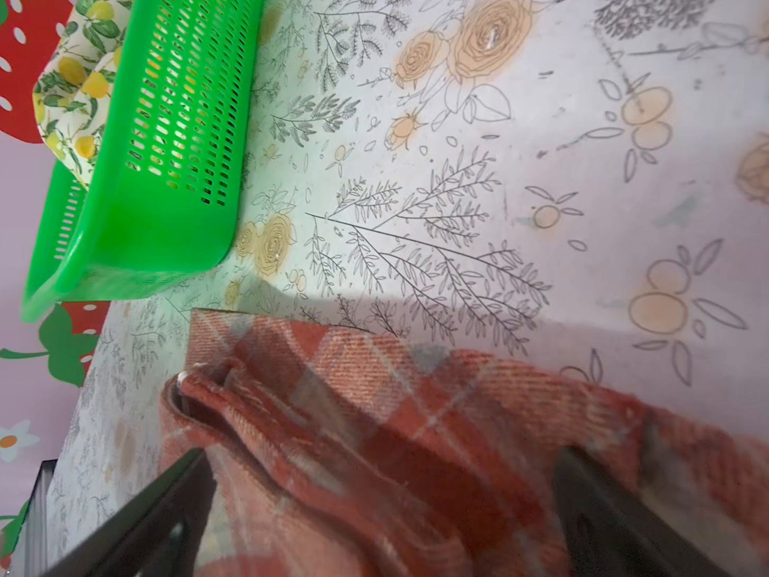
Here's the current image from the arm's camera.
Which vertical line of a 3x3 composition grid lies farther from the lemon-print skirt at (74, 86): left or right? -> right
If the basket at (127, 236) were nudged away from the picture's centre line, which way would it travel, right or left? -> left
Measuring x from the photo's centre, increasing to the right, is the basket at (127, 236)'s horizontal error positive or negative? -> negative
